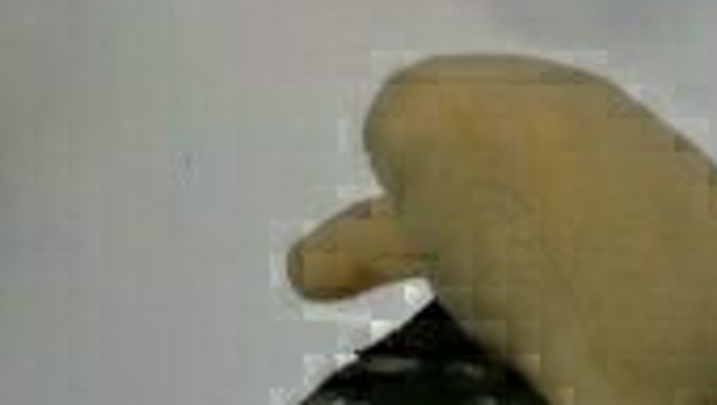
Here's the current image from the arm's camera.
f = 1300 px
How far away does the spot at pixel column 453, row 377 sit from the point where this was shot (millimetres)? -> 140 millimetres
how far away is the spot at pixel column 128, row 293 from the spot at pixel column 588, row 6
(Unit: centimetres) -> 19.9 centimetres
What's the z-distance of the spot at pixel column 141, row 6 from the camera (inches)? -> 18.8 inches
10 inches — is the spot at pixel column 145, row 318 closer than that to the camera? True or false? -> False
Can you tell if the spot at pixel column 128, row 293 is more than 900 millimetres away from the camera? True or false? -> False
